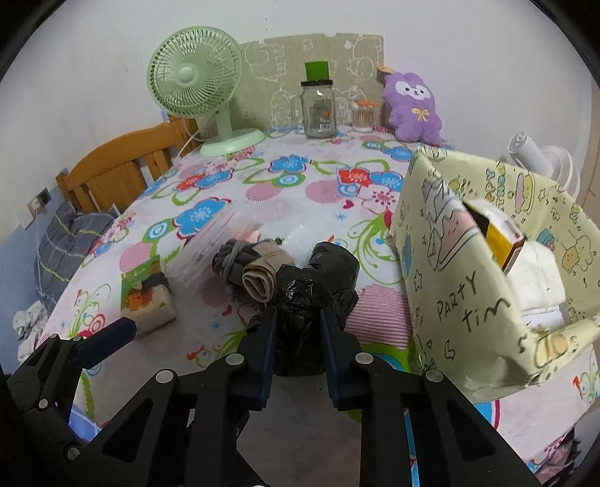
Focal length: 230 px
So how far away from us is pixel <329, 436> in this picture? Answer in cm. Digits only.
10.5
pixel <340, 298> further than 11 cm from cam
yep
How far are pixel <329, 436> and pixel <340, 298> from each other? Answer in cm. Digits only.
8.6
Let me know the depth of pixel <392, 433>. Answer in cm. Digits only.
4.4
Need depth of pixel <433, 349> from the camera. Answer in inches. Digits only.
3.9
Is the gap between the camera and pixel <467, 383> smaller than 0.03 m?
nope
